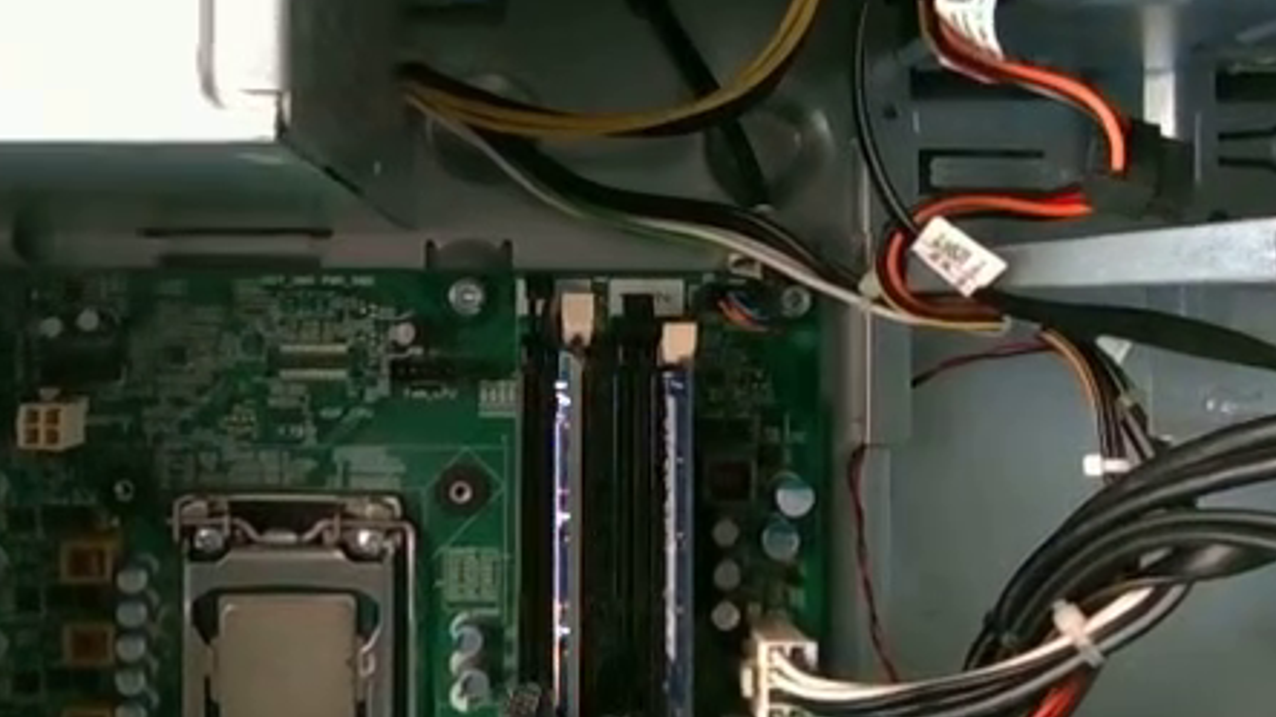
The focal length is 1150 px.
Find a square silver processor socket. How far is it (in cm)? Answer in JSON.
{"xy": [283, 683], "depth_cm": 24.7}
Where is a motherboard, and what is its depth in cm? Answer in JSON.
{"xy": [148, 562], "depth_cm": 25.2}
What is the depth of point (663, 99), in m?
0.265
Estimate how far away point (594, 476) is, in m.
0.244
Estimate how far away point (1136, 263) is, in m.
0.149
